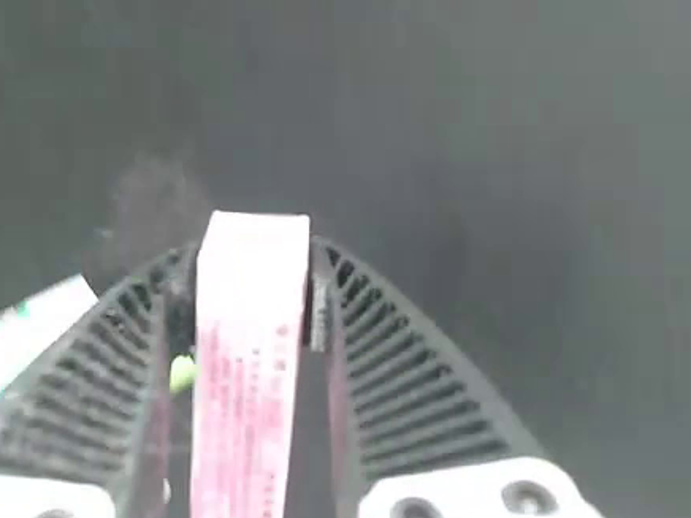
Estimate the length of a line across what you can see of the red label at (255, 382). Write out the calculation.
Actual size: about 1.7 cm
Edge pixels: (196, 380), (297, 385)
Apparent size = sqrt((297 - 196)^2 + (385 - 380)^2) = 101 px
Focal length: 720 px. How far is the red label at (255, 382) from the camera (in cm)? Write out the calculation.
Depth = focal length * actual size / apparent size = 720 * 1.7 / 101 = 12.1 cm
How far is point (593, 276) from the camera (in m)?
0.35
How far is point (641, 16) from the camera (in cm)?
40.4
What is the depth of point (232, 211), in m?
0.30
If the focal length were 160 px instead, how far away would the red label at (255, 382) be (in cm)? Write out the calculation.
Depth = focal length * actual size / apparent size = 160 * 1.7 / 101 = 2.7 cm
